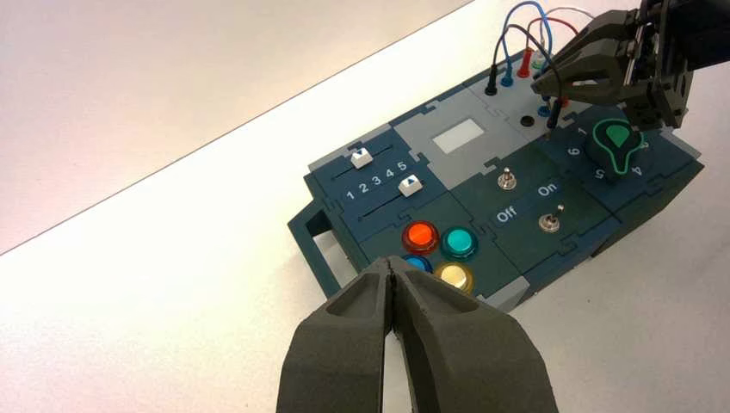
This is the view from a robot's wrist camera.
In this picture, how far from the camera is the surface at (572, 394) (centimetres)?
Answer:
33 cm
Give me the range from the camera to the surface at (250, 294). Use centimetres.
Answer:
42 cm
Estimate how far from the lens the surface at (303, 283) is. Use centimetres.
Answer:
42 cm
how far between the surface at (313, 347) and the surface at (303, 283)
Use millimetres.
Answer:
352 mm
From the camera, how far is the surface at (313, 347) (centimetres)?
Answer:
8 cm
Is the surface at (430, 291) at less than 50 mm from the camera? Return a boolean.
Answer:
false
